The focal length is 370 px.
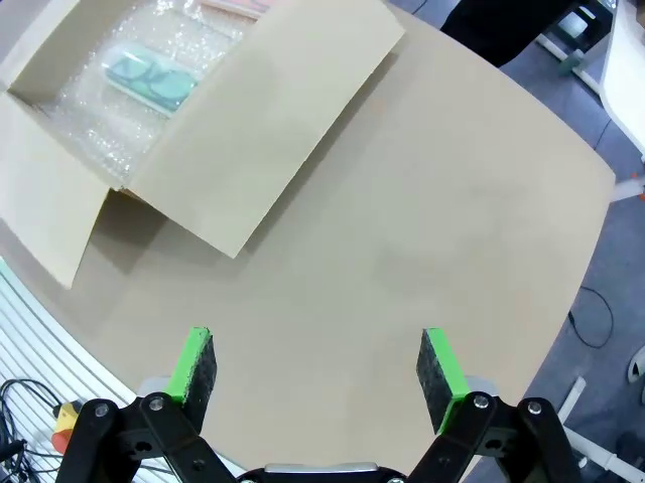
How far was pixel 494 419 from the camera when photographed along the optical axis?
0.088 m

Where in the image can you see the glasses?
(151, 81)

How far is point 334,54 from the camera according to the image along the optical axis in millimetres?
348

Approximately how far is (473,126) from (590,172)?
0.195m

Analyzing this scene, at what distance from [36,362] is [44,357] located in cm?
2.8

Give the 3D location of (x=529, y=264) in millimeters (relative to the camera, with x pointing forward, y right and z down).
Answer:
(395, 251, 19)

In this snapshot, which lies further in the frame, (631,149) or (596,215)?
(631,149)

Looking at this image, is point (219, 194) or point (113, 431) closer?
point (113, 431)

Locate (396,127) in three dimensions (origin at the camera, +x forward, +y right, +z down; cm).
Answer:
(40.2, 8.5, -14.1)

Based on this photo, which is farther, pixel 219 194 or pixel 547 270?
pixel 547 270

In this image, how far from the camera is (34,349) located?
1.655ft

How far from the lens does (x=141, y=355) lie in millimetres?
374

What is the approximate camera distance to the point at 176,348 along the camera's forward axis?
0.376 m

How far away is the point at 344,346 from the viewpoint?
0.382 meters

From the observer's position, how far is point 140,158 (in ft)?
1.279

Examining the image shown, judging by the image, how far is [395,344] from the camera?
0.383 metres

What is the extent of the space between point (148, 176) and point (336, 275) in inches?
8.43

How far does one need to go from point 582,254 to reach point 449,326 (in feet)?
0.710
